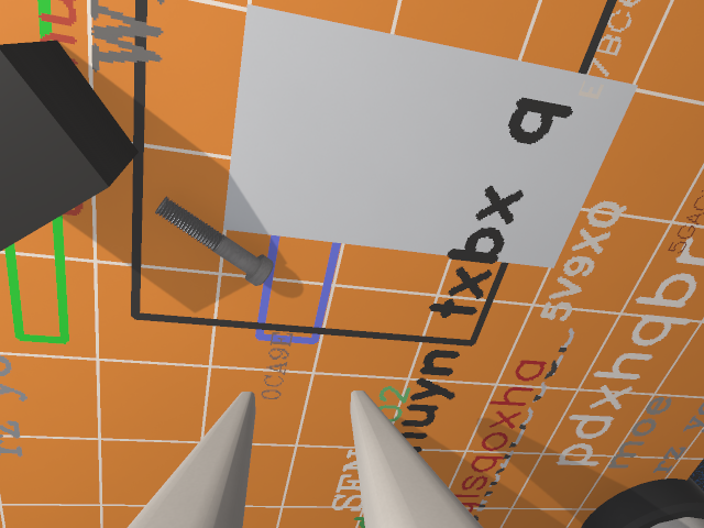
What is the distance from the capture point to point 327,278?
0.200m

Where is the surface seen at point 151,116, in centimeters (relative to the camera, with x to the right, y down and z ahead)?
(-7.1, -5.2, 15.6)

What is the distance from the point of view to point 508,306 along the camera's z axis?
22.8cm

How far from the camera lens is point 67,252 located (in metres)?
0.171

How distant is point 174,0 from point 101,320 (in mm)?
127

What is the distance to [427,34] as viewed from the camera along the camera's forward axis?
0.164m

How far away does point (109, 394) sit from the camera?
205 millimetres

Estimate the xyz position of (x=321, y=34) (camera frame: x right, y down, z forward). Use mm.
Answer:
(-11, -78, 156)

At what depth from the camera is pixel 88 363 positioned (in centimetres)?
19.5

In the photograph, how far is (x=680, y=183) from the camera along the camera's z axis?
0.215 m

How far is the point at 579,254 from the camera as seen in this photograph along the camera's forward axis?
222 millimetres

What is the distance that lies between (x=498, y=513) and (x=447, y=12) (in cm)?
28.9

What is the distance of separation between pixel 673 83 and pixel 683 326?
5.08 inches

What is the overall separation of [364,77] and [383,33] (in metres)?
0.015
